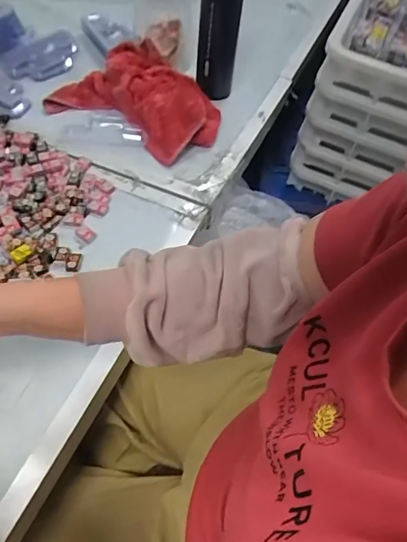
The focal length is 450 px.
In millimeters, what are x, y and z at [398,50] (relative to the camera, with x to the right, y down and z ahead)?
(325, -366, 791)

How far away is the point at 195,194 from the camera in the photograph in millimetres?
657

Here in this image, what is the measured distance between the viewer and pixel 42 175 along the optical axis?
644mm

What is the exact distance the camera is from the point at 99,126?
73.4 centimetres

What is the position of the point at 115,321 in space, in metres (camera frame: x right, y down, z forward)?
(-0.076, 0.044, 0.379)

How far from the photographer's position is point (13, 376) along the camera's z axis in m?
0.482

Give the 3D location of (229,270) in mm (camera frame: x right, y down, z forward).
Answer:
(22, 0, 379)

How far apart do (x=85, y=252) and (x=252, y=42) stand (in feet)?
2.099

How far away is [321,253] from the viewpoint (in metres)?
0.322

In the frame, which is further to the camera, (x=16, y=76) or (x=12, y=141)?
(x=16, y=76)

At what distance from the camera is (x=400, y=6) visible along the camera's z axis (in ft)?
2.895

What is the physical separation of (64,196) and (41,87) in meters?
0.259

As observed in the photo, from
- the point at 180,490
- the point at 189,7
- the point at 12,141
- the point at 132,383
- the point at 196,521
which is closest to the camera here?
the point at 196,521

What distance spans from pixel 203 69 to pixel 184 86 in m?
0.069

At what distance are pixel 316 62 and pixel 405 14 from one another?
17.1 centimetres

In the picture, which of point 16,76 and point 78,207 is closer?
point 78,207

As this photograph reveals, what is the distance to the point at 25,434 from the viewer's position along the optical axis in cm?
44.6

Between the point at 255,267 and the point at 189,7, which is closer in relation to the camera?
the point at 255,267

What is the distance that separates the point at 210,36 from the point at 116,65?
154 millimetres

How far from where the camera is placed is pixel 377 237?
0.286 m

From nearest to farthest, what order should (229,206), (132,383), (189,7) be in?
(132,383) → (229,206) → (189,7)

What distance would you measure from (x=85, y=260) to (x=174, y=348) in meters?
0.245

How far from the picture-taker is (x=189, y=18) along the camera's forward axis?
83.0cm
